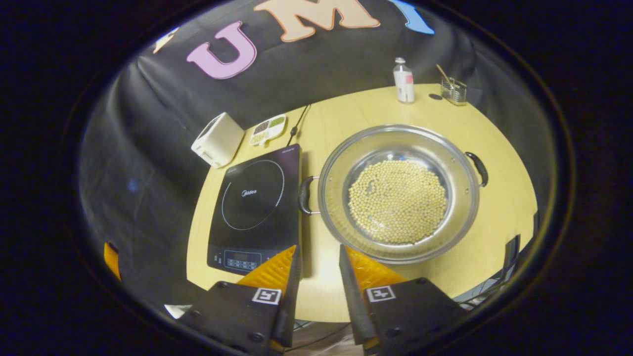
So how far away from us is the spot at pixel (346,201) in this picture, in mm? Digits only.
312

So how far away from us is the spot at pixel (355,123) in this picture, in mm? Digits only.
442

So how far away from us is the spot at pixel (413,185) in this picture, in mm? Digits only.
276

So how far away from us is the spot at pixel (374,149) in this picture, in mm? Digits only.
312

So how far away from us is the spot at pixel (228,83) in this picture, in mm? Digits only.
451

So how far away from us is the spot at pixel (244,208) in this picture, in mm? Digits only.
333

